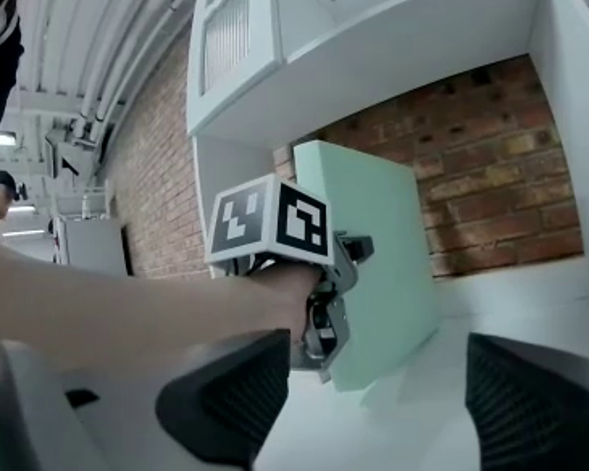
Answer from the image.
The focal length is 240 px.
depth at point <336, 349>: 21.3 centimetres
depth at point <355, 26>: 26.3 centimetres
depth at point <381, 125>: 54.7 centimetres
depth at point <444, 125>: 44.2 centimetres
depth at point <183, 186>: 128.6 centimetres
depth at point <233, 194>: 20.6 centimetres
